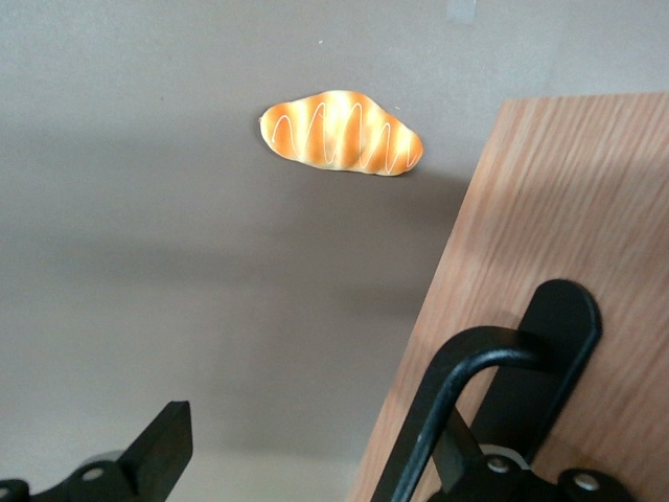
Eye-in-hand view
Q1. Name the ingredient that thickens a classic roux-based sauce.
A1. Flour

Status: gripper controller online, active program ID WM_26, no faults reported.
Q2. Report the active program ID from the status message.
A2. WM_26

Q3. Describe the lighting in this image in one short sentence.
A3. The lighting is uneven, with soft shadows across the grey surface.

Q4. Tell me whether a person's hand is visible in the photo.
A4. No, there is no hand in view.

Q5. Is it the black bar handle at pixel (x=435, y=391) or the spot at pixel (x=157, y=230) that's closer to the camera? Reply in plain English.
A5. Between the black bar handle at pixel (x=435, y=391) and the spot at pixel (x=157, y=230), the lens is nearest to the black bar handle.

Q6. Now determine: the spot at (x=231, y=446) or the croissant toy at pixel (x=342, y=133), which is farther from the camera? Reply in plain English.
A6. Between the spot at (x=231, y=446) and the croissant toy at pixel (x=342, y=133), the greater distance from the camera belongs to the spot at (x=231, y=446).

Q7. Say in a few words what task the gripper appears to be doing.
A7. Possibly reaching for a bread-shaped item

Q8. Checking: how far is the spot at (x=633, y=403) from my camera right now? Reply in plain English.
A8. The distance from the camera to the spot at (x=633, y=403) is 4.2 inches.

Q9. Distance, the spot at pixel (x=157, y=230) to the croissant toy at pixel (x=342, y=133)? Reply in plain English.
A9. The spot at pixel (x=157, y=230) and the croissant toy at pixel (x=342, y=133) are 7.3 inches apart.

